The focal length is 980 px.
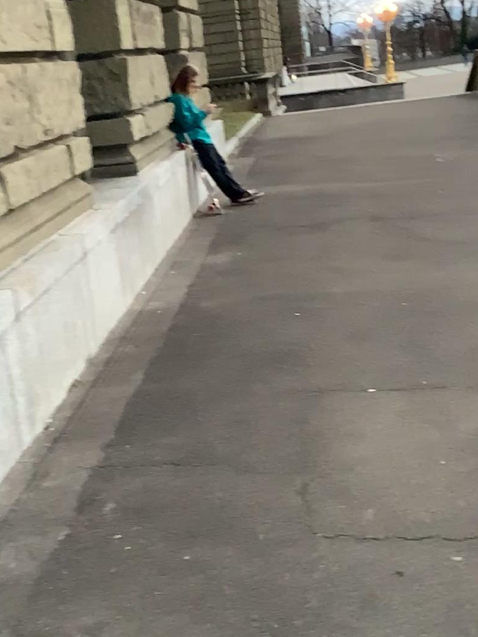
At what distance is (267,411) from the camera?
15.0 ft

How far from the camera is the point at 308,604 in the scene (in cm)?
308

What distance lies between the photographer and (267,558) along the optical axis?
3362mm

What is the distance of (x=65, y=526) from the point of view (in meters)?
3.64

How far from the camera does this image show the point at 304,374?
499 centimetres

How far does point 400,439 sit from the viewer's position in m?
4.21

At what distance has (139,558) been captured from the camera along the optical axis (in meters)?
3.40

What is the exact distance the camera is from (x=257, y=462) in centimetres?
407
